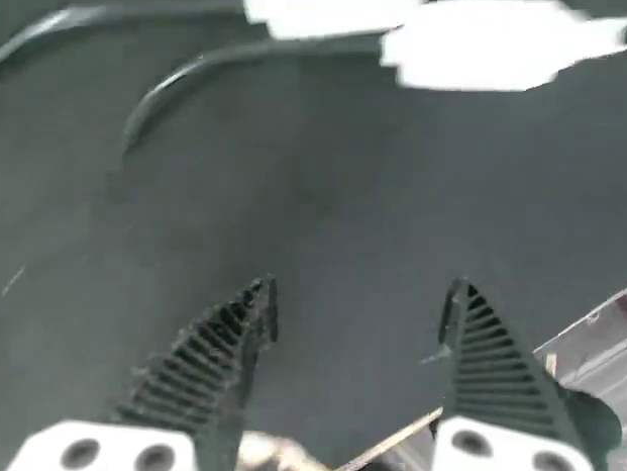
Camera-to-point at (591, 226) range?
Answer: 24.1 cm
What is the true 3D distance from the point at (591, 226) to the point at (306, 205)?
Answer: 15.1 cm
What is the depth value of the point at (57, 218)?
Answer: 20.4 cm
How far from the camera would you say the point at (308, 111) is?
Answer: 20.0 cm
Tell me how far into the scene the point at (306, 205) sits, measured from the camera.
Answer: 21.2 cm
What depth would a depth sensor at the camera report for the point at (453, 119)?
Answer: 21.2 cm
